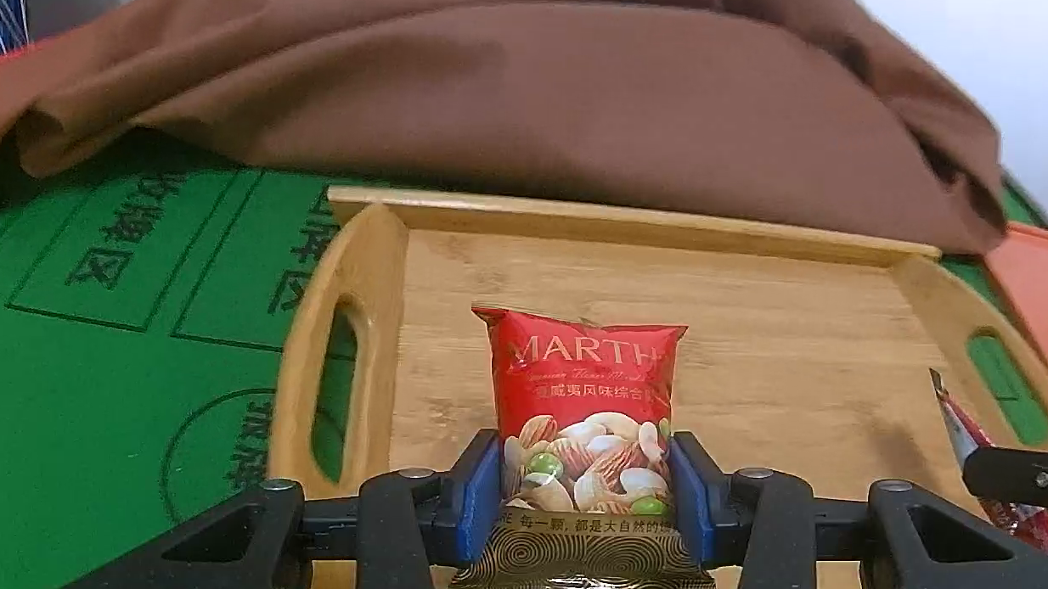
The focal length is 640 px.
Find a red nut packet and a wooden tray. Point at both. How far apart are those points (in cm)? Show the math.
Red nut packet: pixel (582, 394), depth: about 14.4 cm
Wooden tray: pixel (813, 340), depth: about 31.1 cm
Gap across the image: about 11.5 cm
Depth gap = 31.1 - 14.4 = 16.7 cm
Straight-line distance = sqrt(gap across the image^2 + depth gap^2) = sqrt(11.5^2 + 16.7^2) = 20.3 cm
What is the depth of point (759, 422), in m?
0.263
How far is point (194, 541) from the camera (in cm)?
7.4
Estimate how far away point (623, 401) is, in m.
0.145
